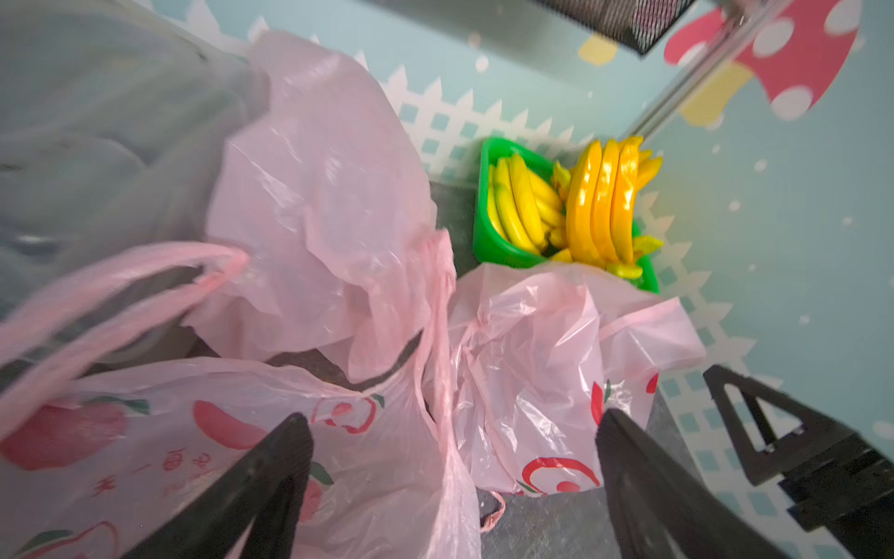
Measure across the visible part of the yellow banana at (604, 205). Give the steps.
Physical size ≈ 18.3 cm
Endpoints: (604, 259), (605, 144)
Apparent size = √((605 - 604)² + (259 - 144)²) = 115 px
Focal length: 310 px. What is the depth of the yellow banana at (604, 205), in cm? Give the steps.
Distance = focal length × physical size / apparent size = 310 × 18.3 / 115 = 49.3 cm
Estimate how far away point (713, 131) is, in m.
0.581
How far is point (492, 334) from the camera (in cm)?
33.5
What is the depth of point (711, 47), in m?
0.561
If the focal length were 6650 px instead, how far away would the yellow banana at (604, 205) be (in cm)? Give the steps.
Distance = focal length × physical size / apparent size = 6650 × 18.3 / 115 = 1058.2 cm
